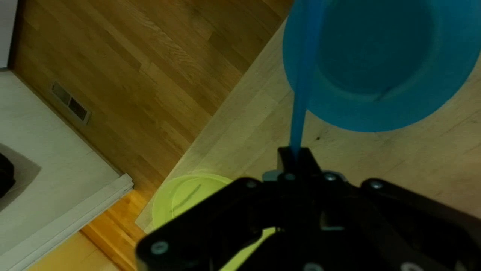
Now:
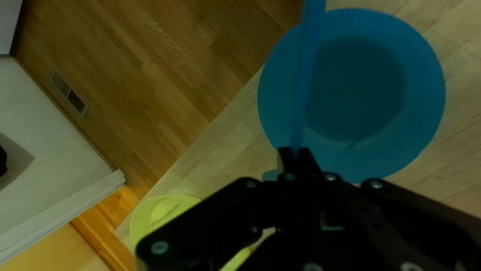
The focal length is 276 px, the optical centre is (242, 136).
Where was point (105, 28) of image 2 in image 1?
[100, 32]
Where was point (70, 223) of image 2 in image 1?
[80, 231]
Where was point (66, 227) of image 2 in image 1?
[77, 235]
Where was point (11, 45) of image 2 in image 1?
[8, 58]
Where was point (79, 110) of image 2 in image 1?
[82, 118]
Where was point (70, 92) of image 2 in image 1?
[71, 100]
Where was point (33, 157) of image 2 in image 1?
[39, 167]
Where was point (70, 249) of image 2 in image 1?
[83, 258]
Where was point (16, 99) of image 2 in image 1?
[18, 112]
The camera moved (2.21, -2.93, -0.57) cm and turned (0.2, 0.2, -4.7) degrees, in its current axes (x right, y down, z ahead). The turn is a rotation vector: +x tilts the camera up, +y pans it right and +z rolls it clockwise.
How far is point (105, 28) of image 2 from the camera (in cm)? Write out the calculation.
In image 1: (100, 32)
Lens distortion: small
Corrected for the turn = (100, 32) rotated by (-0.2, -0.2, 4.7) degrees = (108, 22)
Disparity in y = 22 - 28 = -6 px, too small to triangulate
Depth by eye ≈ 145.3 cm
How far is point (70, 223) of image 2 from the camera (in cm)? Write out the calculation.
In image 1: (80, 231)
Lens distortion: small
Corrected for the turn = (80, 231) rotated by (-0.2, -0.2, 4.7) degrees = (71, 219)
Disparity in y = 219 - 223 = -4 px, too small to triangulate
Depth by eye ≈ 230.5 cm
